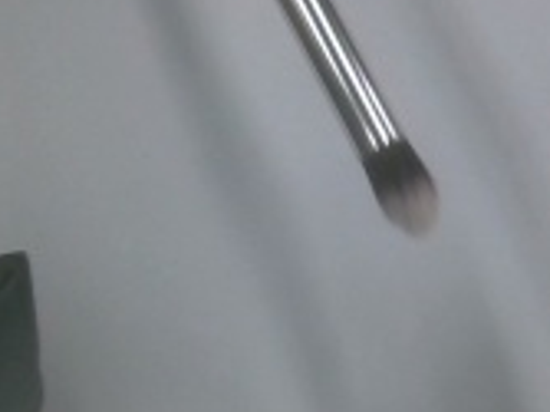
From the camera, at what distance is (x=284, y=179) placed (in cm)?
16.8

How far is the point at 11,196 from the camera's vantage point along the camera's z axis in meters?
0.171

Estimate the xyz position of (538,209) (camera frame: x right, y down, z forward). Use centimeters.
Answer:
(6.0, 0.1, 16.0)

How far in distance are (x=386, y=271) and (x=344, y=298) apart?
0.037 feet

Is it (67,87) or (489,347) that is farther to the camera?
(67,87)

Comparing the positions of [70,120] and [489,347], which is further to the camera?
[70,120]

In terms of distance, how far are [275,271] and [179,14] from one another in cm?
7.1

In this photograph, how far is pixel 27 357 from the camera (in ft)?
0.294

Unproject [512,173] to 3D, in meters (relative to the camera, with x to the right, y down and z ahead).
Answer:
(0.055, -0.008, 0.163)

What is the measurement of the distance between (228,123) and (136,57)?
30 millimetres

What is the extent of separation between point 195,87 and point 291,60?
2.4 centimetres

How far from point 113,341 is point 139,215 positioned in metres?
0.029

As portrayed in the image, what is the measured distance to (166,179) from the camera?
6.68 inches

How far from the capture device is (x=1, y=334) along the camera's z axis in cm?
8.3

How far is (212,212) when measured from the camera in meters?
0.166

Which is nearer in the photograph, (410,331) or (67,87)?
(410,331)

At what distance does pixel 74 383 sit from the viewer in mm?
156

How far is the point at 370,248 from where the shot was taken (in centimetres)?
16.1

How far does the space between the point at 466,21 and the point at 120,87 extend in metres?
0.086

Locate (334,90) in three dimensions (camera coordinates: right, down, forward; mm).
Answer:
(14, -28, 173)

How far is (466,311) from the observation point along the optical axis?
6.08 inches
